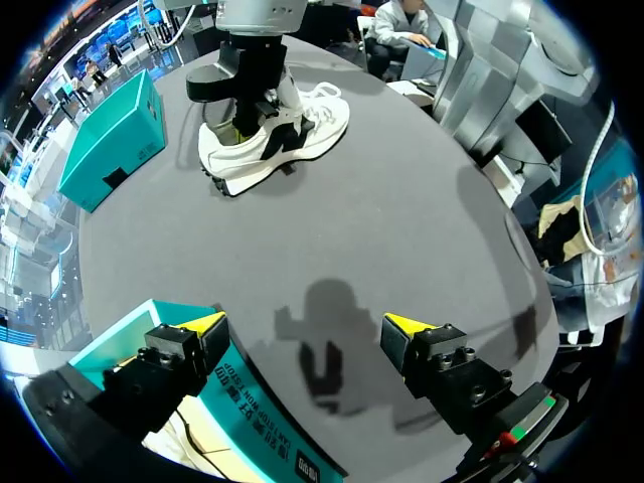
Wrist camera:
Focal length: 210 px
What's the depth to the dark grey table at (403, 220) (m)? 0.327 metres
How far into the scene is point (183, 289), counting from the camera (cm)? 28.4 centimetres
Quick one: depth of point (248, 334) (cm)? 26.8 centimetres
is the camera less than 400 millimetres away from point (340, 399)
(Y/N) Y
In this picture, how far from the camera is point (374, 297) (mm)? 288 millimetres
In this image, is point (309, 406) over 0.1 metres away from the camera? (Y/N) Y
